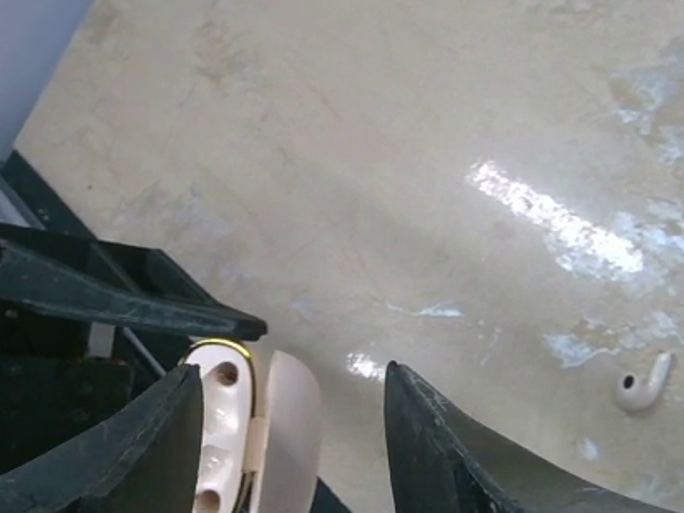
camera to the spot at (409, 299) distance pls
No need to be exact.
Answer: The spot at (409, 299) sits about 15 inches away.
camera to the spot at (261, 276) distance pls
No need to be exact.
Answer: The spot at (261, 276) sits about 17 inches away.
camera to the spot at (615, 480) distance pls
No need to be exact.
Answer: The spot at (615, 480) sits about 12 inches away.
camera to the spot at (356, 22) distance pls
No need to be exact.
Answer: The spot at (356, 22) sits about 18 inches away.
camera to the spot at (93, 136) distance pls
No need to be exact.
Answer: The spot at (93, 136) sits about 22 inches away.
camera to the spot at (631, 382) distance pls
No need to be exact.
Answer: The spot at (631, 382) sits about 12 inches away.
